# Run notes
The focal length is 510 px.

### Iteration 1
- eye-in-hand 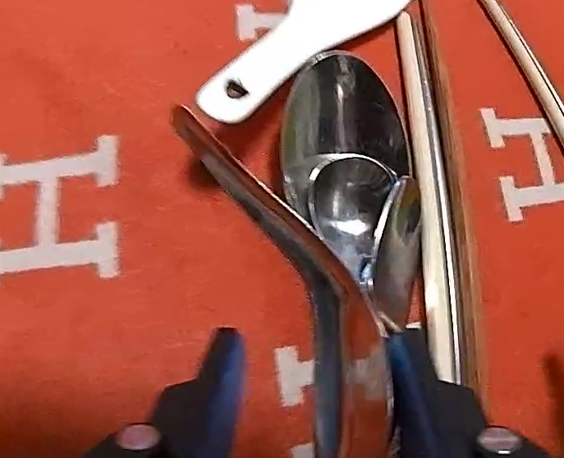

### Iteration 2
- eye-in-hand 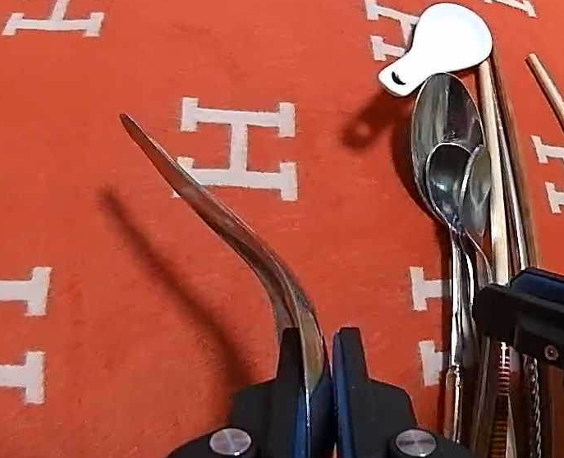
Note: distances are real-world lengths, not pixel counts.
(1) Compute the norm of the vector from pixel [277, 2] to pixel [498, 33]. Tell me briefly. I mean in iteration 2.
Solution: ~138 mm
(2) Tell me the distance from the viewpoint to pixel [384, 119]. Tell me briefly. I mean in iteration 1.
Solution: 150 mm or so.
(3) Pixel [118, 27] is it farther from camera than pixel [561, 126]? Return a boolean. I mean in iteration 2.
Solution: False
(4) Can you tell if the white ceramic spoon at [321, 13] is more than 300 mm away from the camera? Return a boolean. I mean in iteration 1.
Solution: False
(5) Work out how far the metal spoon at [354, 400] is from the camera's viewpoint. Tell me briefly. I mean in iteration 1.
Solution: The depth is 104 mm.
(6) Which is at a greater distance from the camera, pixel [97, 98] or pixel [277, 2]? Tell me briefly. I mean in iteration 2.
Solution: The more distant is pixel [277, 2].
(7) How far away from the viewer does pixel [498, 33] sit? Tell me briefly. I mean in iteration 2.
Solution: 270 mm or so.
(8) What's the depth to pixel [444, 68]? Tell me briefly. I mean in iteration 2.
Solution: About 228 mm from the camera.
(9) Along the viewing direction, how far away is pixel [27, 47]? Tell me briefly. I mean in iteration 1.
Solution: Approximately 160 mm.
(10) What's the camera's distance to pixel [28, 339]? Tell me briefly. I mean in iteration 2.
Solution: Around 147 mm.
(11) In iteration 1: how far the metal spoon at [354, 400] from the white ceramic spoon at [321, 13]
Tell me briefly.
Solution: They're about 130 mm apart.
